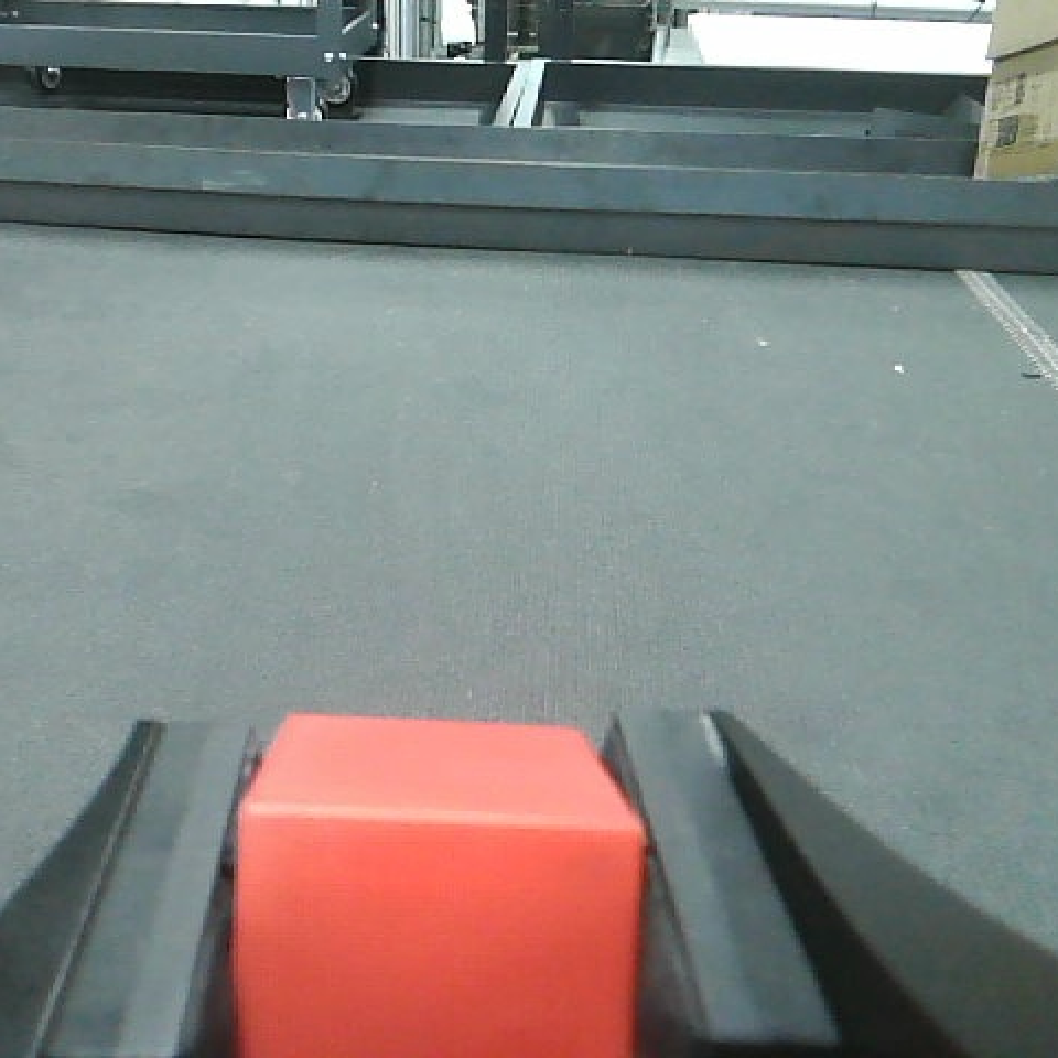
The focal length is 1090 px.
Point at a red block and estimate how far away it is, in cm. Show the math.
Position in the image: (437, 918)
Opposite edges: (236, 886), (642, 886)
Apparent size = 642 - 236 = 406 px
Actual size ~ 3.3 cm
Distance = focal length * actual size / apparent size = 1090 * 3.3 / 406 = 8.9 cm
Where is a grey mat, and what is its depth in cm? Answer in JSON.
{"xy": [378, 444], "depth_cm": 68.2}
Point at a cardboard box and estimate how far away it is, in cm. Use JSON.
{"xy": [1052, 89], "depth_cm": 90.1}
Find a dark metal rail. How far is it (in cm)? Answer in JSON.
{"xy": [419, 186], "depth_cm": 95.4}
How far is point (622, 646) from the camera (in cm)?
51.7
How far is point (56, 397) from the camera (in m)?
0.736
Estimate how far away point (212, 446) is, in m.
0.679
